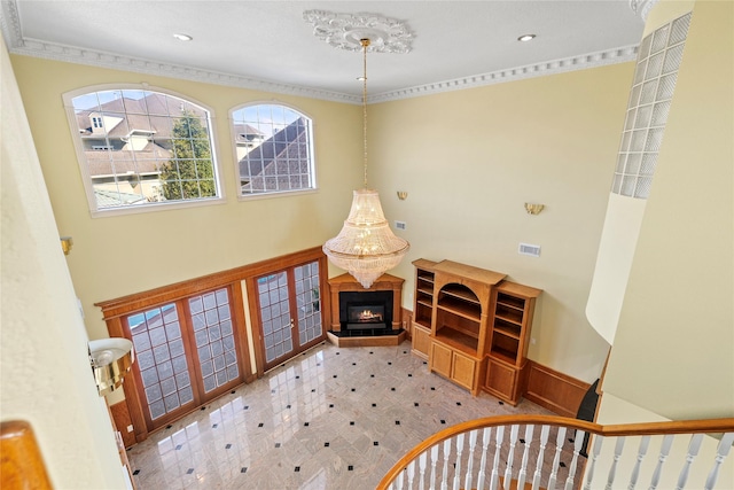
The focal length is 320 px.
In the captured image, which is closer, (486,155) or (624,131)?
(624,131)

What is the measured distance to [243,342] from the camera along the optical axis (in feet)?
19.2

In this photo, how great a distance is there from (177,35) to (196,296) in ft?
11.8

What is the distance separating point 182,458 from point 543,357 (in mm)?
5680

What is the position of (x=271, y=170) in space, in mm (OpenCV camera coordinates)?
(-1745, -1359, 5922)

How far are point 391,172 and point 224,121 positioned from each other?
329 cm

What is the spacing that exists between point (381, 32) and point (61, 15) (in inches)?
111

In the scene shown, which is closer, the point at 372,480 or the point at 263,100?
the point at 372,480

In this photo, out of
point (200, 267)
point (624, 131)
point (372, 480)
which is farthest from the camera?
point (200, 267)

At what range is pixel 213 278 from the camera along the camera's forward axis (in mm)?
5246

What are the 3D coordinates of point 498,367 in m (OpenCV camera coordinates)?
(2.24, 2.09, 5.54)

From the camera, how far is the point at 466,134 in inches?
217

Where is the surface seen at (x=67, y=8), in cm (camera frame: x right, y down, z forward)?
(-248, -196, 269)

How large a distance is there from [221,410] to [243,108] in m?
5.02

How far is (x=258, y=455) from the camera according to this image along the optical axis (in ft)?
15.3

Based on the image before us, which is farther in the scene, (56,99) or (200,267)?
(200,267)

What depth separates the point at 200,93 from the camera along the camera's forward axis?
4.70 m

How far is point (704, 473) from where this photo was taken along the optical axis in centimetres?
220

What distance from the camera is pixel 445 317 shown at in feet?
21.0

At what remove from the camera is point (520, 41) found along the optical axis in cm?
357

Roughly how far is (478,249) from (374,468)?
377 centimetres

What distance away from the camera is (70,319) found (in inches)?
51.7

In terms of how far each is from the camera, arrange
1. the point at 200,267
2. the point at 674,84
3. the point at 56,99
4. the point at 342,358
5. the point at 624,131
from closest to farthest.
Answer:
the point at 674,84
the point at 624,131
the point at 56,99
the point at 200,267
the point at 342,358
